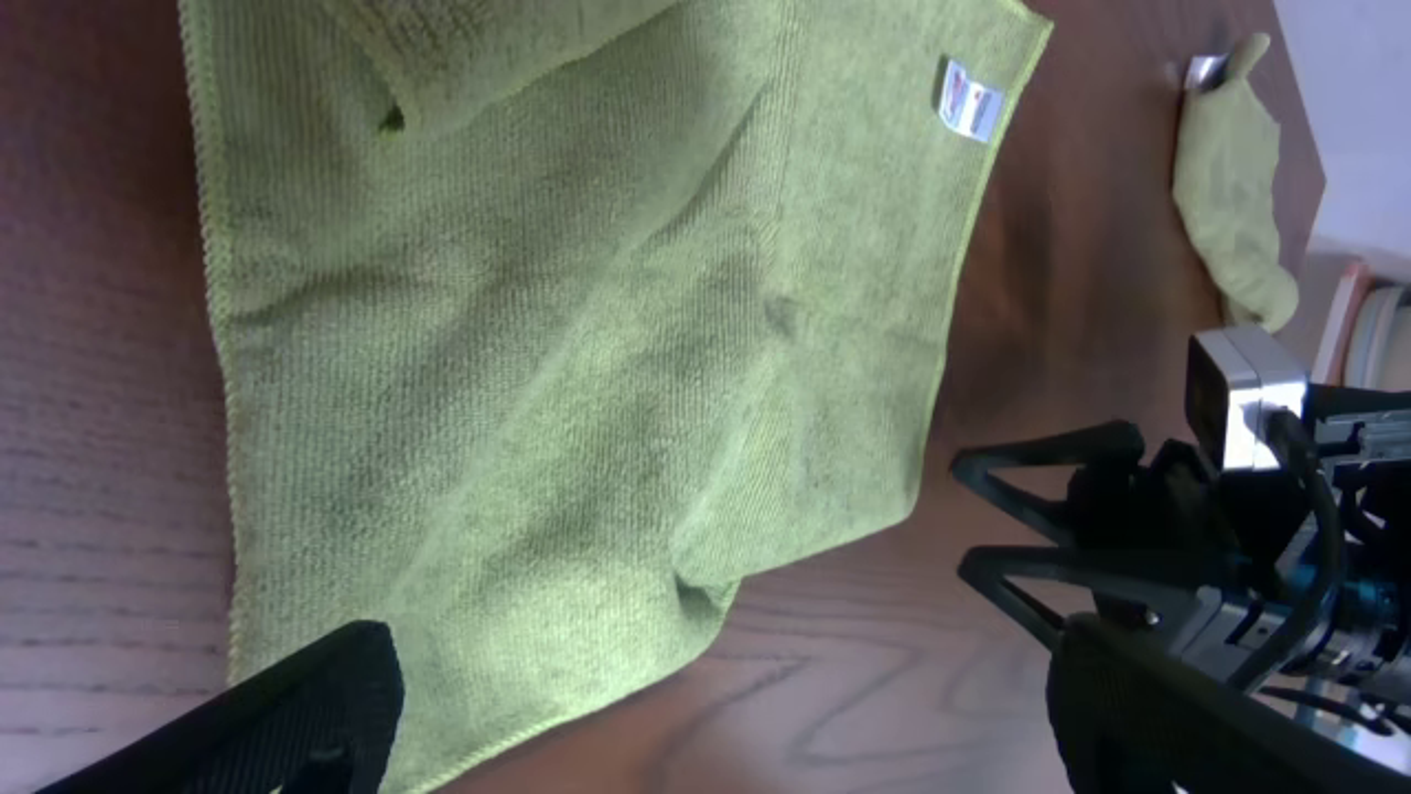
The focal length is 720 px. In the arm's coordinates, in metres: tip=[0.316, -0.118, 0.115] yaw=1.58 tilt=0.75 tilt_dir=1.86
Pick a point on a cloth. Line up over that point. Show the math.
Cloth: at (585, 254)
Where the gripper would land: (396, 439)
Gap right in the picture ≈ 0.055 m
Gap up in the picture ≈ 0.043 m
Picture right, in the arm's axes = (cos(yaw), sin(yaw)) = (cos(1.58), sin(1.58)) = (-0.009, 1.000)
Picture up, in the arm's axes = (-sin(yaw), cos(yaw)) = (-1.000, -0.009)
Move = gap right × picture right + gap up × picture up = 0.055 × (-0.009, 1.000) + 0.043 × (-1.000, -0.009) = (-0.043, 0.055) m
Goal = tip + move = (0.316, -0.118) + (-0.043, 0.055) = (0.273, -0.063) m
Length of the move = √((-0.043)² + 0.055²) = 0.070 m
Lined up before moving (within 0.02 m)? 0.070 ≥ 0.02, so no
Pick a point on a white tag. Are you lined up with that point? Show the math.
White tag: at (973, 102)
Where the gripper would land: (396, 439)
Gap right in the picture ≈ 0.258 m
Gap up in the picture ≈ 0.104 m
Picture right, in the arm's axes = (cos(yaw), sin(yaw)) = (cos(1.58), sin(1.58)) = (-0.009, 1.000)
Picture up, in the arm's axes = (-sin(yaw), cos(yaw)) = (-1.000, -0.009)
Move = gap right × picture right + gap up × picture up = 0.258 × (-0.009, 1.000) + 0.104 × (-1.000, -0.009) = (-0.106, 0.257) m
Goal = tip + move = (0.316, -0.118) + (-0.106, 0.257) = (0.210, 0.139) m
Length of the move = √((-0.106)² + 0.257²) = 0.278 m
Lined up (within 0.02 m)? 0.278 ≥ 0.02, so no
